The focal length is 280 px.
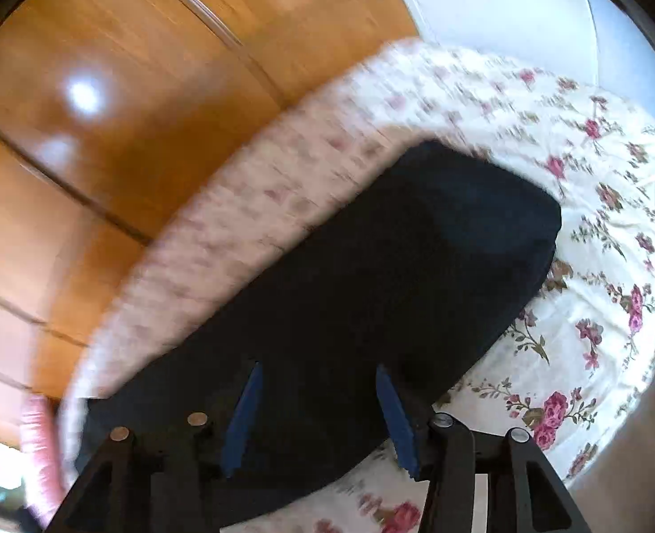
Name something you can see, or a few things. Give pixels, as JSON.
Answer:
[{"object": "pants", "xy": [387, 286]}, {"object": "pink pillow", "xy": [39, 446]}, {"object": "bed sheet", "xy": [587, 259]}]

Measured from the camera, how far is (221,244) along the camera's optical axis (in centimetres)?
33.8

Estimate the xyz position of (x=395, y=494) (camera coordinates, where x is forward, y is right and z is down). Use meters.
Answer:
(0.113, 0.041, 0.128)

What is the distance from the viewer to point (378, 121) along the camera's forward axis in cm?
30.4

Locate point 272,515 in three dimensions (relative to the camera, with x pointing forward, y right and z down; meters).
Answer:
(0.133, -0.038, 0.177)

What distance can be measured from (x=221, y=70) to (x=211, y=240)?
0.296 metres

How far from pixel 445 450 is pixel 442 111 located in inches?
12.56

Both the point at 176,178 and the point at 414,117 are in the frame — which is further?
the point at 176,178

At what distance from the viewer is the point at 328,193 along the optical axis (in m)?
0.280

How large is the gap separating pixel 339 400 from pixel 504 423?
9.9cm

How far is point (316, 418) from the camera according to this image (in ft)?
0.491

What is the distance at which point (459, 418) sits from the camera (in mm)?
120

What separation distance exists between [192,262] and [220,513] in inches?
12.44

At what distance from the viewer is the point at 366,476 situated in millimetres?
127

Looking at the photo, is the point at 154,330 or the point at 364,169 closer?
the point at 364,169

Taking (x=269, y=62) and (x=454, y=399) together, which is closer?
(x=454, y=399)

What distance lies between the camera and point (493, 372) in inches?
4.87

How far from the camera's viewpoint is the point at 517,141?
19.0 cm
